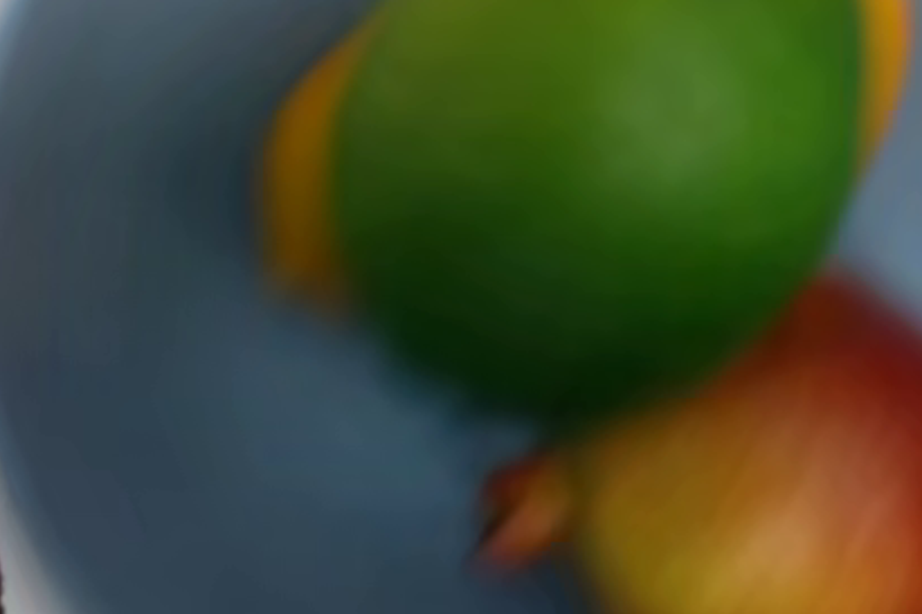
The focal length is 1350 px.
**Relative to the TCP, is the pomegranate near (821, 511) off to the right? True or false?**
True.

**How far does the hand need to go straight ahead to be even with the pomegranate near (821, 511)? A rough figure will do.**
7cm.

